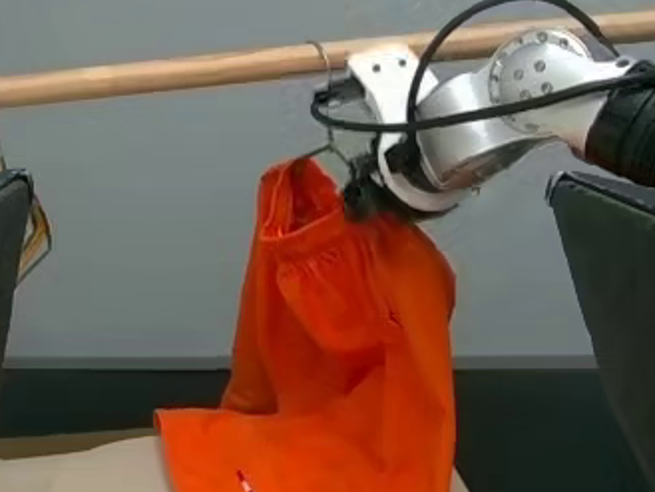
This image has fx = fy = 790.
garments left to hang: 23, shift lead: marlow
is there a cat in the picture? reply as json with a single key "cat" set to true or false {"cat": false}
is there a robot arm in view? yes, there is
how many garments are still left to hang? there are 23 garments left to hang.
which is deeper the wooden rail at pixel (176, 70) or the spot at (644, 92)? The wooden rail at pixel (176, 70).
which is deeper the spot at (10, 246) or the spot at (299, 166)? The spot at (299, 166).
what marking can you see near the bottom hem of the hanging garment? a small red and white mark
